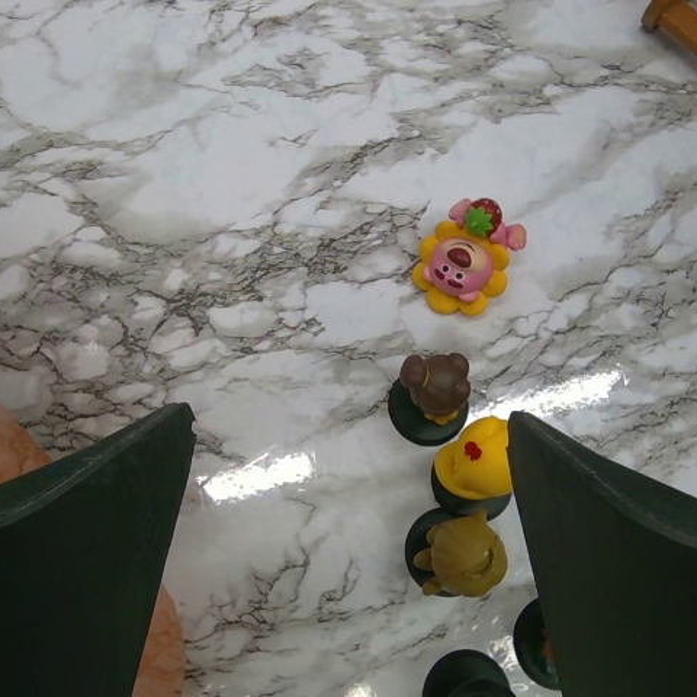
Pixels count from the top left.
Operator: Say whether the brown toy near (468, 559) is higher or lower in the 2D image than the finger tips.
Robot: lower
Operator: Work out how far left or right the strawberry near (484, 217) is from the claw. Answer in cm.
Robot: 7.0 cm to the right
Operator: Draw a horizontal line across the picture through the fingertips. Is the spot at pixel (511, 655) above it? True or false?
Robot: false
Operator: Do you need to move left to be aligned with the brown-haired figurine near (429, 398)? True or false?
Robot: false
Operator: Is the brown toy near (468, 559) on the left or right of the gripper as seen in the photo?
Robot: right
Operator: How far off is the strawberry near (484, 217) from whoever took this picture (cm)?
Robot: about 31.6 cm
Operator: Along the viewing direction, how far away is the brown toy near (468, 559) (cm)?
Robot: about 25.9 cm
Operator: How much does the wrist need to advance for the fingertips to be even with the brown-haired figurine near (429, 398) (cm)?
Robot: about 8.5 cm
